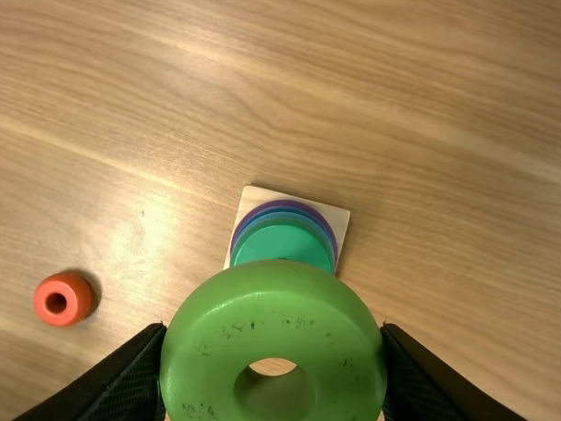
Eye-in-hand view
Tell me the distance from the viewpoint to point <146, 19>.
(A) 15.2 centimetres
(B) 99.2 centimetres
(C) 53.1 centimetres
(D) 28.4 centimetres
(D) 28.4 centimetres
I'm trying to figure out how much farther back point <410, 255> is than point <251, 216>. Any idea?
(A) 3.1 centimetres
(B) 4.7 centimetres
(B) 4.7 centimetres
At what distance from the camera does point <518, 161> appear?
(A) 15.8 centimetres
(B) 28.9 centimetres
(B) 28.9 centimetres
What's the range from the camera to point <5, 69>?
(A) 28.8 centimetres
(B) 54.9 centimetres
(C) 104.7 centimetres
(A) 28.8 centimetres
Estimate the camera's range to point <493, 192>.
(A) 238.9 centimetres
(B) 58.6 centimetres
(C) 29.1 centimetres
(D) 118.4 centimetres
(C) 29.1 centimetres
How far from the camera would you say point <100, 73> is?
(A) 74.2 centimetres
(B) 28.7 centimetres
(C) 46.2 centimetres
(B) 28.7 centimetres
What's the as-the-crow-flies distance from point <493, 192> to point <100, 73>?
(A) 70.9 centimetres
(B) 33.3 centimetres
(B) 33.3 centimetres
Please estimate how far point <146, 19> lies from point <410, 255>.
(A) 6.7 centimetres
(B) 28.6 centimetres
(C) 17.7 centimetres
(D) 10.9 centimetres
(B) 28.6 centimetres
